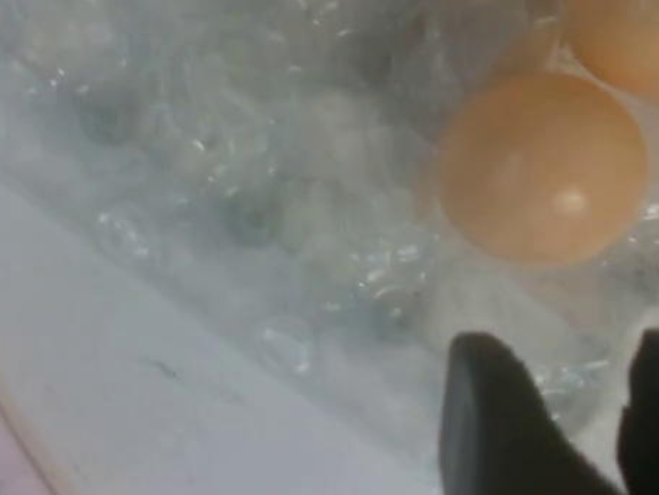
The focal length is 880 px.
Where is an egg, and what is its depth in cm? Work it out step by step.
Location: (541, 157)
Edge pixels: (542, 73), (542, 265)
Apparent size = 265 − 73 = 192 px
Real size ≈ 4.1 cm
Distance = focal length × real size / apparent size = 880 × 4.1 / 192 = 18.8 cm
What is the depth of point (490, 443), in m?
0.086
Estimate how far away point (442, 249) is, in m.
0.236
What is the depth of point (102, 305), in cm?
25.4
